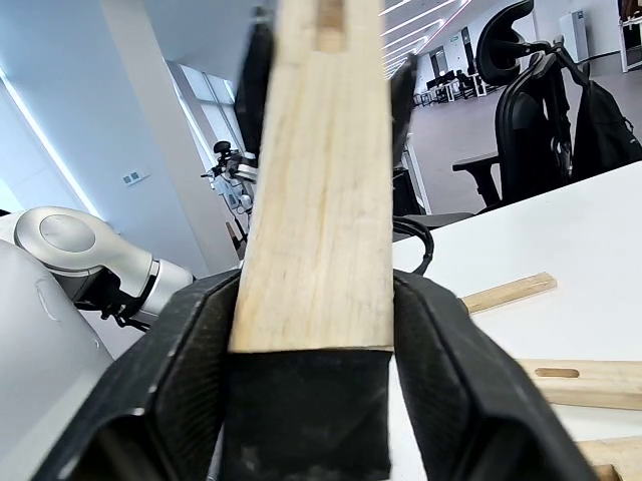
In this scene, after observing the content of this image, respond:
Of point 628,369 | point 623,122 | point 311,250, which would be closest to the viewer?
point 311,250

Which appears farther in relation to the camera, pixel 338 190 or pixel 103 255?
pixel 103 255

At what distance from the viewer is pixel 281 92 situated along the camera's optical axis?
10.9 centimetres

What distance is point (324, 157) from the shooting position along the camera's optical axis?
0.311ft

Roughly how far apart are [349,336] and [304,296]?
0.016m

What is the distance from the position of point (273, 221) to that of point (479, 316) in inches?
15.12

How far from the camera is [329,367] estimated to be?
0.076m

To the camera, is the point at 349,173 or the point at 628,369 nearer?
the point at 349,173

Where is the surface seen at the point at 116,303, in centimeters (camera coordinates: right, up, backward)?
(-19.6, -4.3, -29.9)

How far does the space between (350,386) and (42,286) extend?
0.274 m

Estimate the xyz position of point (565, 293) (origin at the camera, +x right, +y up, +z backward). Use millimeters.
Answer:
(298, -41, -367)

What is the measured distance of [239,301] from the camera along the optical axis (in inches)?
3.19

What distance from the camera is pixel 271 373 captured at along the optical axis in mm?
76

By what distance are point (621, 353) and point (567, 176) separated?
0.730 metres

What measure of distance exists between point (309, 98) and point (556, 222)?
0.565 metres

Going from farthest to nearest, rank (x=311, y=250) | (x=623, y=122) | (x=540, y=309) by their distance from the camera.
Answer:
(x=623, y=122) → (x=540, y=309) → (x=311, y=250)

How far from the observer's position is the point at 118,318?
0.307 meters

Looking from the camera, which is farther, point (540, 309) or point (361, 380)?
point (540, 309)

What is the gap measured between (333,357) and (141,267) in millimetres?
296

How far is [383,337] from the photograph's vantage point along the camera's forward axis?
0.078 meters

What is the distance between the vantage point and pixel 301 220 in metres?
0.088

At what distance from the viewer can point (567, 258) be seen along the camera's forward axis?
420 millimetres

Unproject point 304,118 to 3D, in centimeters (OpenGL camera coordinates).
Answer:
(-0.4, 4.6, -9.9)
